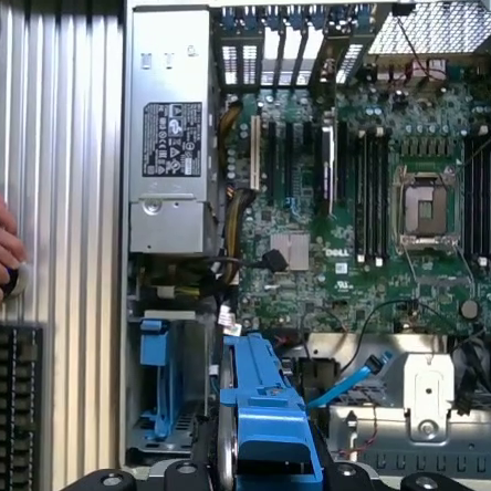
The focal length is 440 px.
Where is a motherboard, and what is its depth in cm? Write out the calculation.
Position in the image: (378, 183)
Edges: (366, 85), (366, 317)
Size in the image = 317 - 85 = 232 px
True size ≈ 27.2 cm
Depth = focal length · true size / size in the image = 440 · 27.2 / 232 = 51.6 cm
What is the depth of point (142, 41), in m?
0.373
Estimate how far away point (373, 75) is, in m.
0.496
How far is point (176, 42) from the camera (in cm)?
37.2
